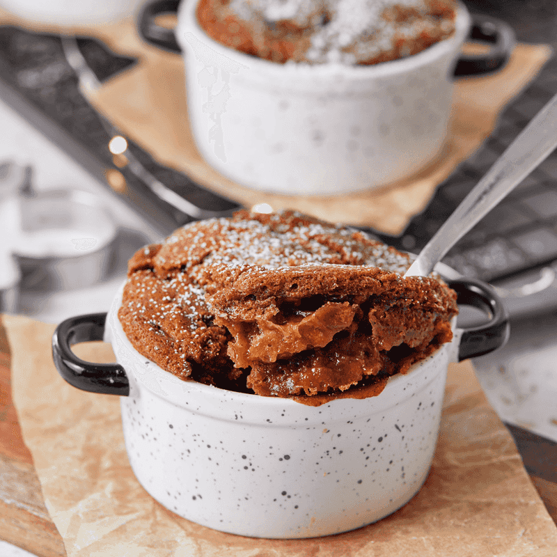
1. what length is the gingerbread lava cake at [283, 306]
about 9.1 cm
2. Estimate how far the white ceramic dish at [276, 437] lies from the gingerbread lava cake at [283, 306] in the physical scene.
about 3.7 cm
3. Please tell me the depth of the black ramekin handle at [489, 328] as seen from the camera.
about 35.3 cm
